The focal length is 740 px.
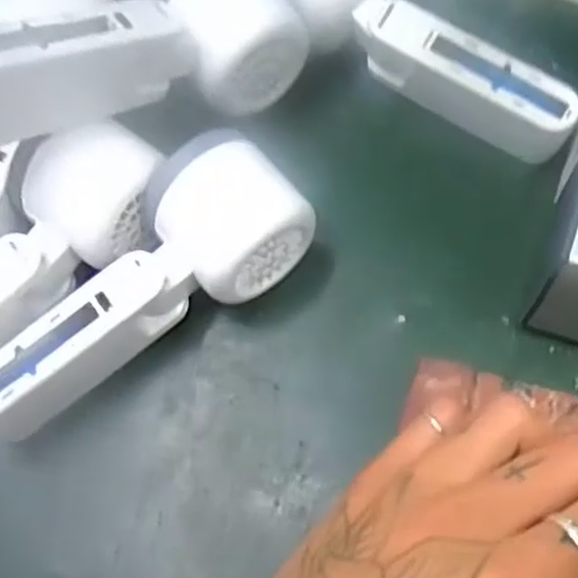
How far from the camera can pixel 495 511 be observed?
21.4 centimetres

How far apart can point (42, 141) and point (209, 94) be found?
0.076 metres

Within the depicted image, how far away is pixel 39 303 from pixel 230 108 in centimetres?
12.4

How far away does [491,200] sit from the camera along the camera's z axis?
35.3 cm

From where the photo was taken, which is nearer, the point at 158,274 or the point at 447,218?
the point at 158,274

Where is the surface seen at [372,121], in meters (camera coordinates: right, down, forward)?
(0.042, -0.084, 0.374)

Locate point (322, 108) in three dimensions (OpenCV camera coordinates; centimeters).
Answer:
(1.7, -8.9, 37.5)

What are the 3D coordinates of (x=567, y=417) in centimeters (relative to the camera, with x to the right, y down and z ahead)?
(10.6, 4.9, 27.1)

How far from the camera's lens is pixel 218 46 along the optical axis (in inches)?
13.22

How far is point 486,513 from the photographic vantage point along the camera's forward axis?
0.213 m

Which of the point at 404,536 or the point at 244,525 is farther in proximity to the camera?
the point at 244,525

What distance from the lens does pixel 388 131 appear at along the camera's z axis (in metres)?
0.372

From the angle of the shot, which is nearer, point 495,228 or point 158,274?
point 158,274

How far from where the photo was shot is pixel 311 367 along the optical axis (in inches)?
13.00

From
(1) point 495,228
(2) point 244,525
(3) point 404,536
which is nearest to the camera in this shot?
(3) point 404,536

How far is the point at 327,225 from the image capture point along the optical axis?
0.349 metres

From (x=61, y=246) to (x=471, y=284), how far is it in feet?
0.597

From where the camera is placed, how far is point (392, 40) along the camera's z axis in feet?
1.099

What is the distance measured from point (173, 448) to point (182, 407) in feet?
0.060

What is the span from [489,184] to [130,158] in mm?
168

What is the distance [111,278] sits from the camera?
307 mm

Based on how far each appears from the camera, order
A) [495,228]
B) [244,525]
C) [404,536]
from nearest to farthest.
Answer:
[404,536] < [244,525] < [495,228]
